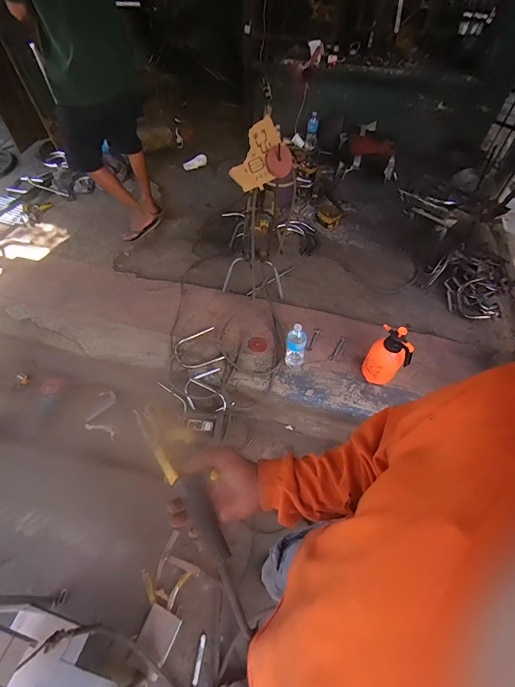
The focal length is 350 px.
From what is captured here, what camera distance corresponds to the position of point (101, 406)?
153.6 centimetres

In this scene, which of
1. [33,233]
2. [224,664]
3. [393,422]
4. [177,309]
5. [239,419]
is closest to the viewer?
[393,422]

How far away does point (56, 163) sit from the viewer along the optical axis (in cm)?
229.0

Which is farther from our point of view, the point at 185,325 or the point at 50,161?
the point at 50,161

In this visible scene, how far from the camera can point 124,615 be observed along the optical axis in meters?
1.077

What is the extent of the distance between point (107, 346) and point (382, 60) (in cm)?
243.8

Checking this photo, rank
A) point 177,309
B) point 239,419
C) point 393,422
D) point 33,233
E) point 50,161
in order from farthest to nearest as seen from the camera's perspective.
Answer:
1. point 50,161
2. point 33,233
3. point 177,309
4. point 239,419
5. point 393,422

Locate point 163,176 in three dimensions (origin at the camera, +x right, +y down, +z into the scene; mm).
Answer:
(-645, -1145, 2387)

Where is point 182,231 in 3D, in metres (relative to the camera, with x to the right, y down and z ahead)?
(-0.437, -0.654, 2.027)

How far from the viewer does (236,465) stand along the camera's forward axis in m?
0.455

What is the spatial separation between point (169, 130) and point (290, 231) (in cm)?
128.5

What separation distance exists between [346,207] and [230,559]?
2084 millimetres

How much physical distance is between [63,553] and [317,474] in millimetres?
1169

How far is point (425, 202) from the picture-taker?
1819 millimetres

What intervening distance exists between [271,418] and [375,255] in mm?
1175

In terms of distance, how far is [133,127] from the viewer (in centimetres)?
184.5

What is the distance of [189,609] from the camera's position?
1104mm

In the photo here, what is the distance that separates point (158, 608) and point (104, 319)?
47.26 inches

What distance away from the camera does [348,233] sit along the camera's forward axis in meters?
2.128

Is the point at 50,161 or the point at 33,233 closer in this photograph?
the point at 33,233

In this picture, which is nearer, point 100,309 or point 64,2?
point 64,2

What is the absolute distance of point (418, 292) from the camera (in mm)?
1838

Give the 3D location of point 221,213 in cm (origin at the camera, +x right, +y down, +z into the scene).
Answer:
(-21.8, -79.2, 211.8)
